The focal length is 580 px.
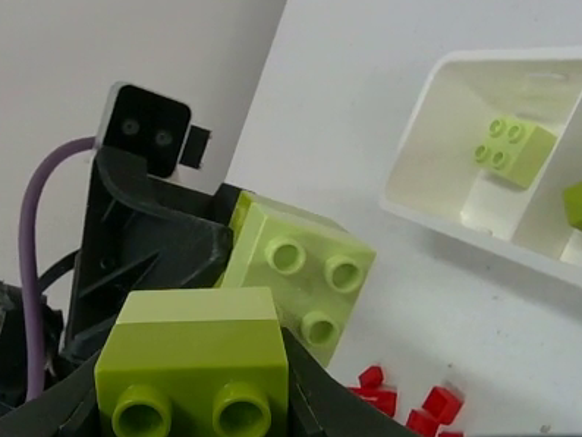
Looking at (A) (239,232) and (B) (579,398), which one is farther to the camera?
(B) (579,398)

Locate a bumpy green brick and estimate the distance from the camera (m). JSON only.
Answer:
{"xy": [191, 346], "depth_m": 0.097}

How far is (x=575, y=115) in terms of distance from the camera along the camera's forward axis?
0.29m

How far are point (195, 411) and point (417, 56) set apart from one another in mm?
442

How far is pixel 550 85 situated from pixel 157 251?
0.22m

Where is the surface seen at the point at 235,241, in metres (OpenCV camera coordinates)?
(-0.016, 0.007, 0.167)

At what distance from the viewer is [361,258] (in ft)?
0.50

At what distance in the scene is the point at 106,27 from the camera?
74.4 centimetres

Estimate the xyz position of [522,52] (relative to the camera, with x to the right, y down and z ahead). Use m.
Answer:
(0.112, -0.080, 0.302)

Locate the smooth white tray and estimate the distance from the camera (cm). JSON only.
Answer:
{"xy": [441, 144], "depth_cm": 36.5}

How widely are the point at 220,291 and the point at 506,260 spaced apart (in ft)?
0.84

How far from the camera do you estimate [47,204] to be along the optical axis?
0.73m

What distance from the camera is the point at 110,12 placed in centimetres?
74.5

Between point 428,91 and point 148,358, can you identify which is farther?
point 428,91

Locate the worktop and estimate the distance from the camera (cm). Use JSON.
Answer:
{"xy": [576, 342], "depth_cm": 29.2}

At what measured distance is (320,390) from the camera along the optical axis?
0.321 ft

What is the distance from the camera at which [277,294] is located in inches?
5.89

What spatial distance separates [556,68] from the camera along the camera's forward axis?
0.29 meters

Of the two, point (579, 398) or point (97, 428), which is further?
point (579, 398)

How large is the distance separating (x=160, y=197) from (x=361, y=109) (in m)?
0.30
